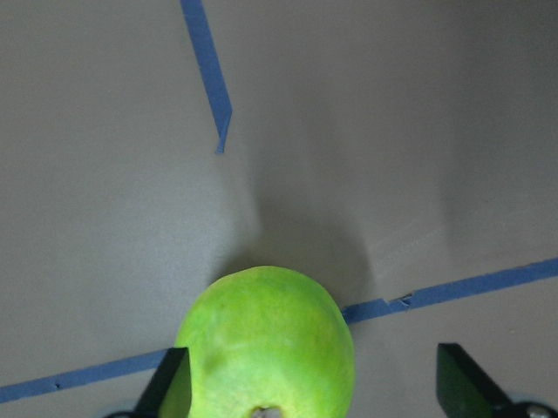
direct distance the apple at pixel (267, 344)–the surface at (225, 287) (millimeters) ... 33
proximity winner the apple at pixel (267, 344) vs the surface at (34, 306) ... apple at pixel (267, 344)
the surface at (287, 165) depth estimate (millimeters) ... 200
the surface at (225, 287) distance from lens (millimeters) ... 173
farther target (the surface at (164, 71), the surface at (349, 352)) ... surface at (164, 71)
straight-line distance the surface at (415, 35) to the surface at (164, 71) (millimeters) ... 118
